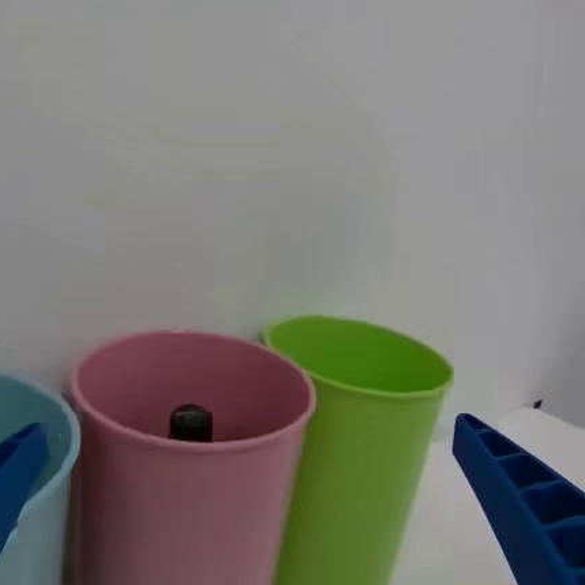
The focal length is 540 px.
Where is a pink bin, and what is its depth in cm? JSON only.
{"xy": [175, 573], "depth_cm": 32.2}
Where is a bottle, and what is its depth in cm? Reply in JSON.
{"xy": [190, 422], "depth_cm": 37.2}
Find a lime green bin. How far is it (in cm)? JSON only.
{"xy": [370, 434], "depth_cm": 39.9}
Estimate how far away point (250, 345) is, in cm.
43.3
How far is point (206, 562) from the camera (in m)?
0.324
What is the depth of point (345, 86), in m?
0.468
